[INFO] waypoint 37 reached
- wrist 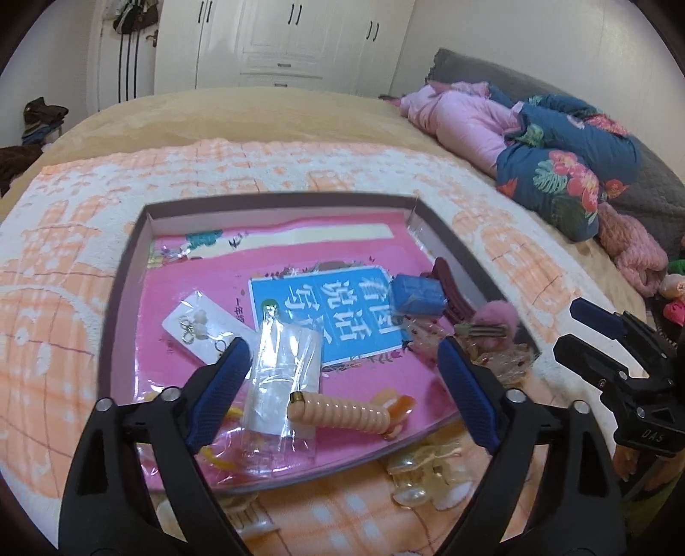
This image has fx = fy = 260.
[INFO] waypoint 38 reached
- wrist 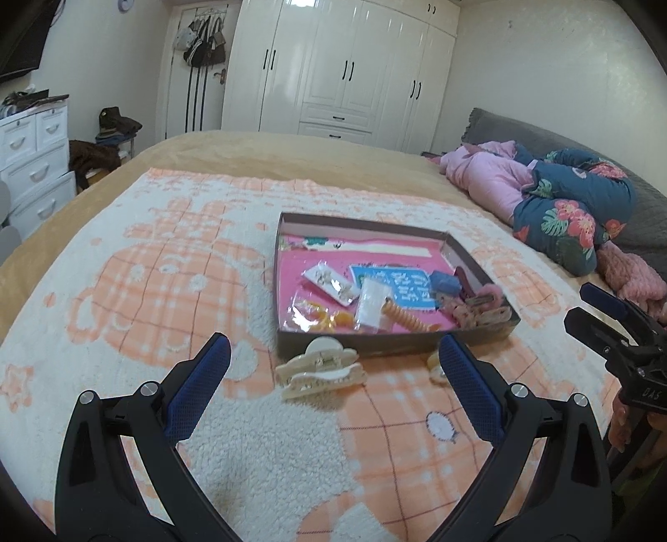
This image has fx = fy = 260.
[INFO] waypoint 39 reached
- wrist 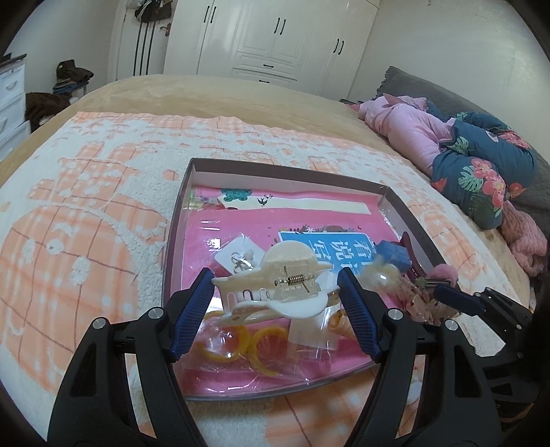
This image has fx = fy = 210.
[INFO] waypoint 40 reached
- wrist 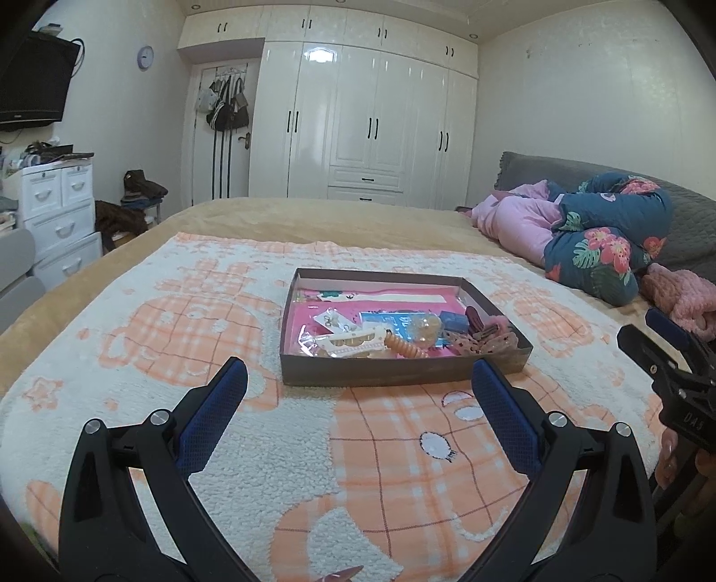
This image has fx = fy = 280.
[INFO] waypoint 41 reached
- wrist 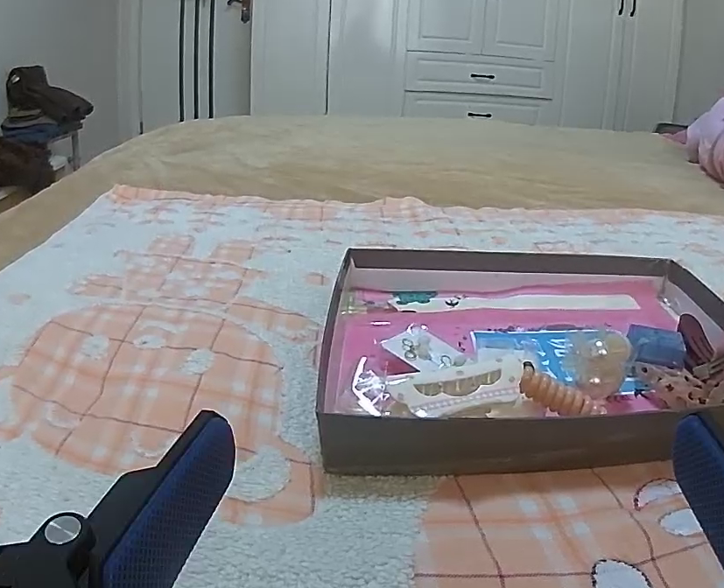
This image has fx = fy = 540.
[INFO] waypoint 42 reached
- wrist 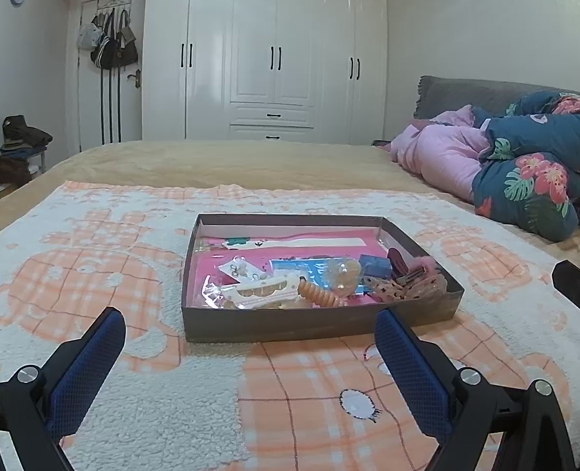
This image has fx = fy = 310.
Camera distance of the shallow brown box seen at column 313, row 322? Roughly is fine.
11 inches

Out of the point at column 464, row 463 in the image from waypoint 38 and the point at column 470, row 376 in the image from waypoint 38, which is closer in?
The point at column 470, row 376 in the image from waypoint 38

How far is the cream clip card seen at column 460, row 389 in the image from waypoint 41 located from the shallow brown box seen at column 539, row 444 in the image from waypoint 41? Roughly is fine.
2 inches

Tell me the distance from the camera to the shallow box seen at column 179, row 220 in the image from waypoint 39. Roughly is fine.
7 inches

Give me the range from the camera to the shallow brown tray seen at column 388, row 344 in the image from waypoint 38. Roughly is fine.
9 inches

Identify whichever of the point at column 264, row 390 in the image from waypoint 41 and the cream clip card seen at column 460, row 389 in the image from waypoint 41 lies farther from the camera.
The point at column 264, row 390 in the image from waypoint 41

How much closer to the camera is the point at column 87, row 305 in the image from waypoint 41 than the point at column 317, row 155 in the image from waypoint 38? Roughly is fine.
22 inches

